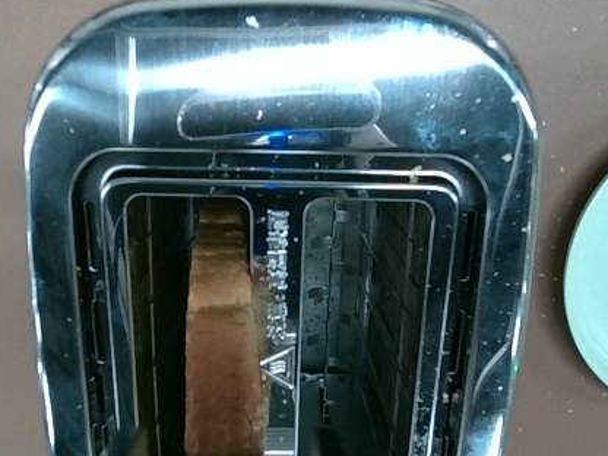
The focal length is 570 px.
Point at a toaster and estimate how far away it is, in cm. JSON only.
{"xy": [364, 124], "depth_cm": 15.2}
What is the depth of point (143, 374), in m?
0.185
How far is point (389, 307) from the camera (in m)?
0.214
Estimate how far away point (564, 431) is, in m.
0.384
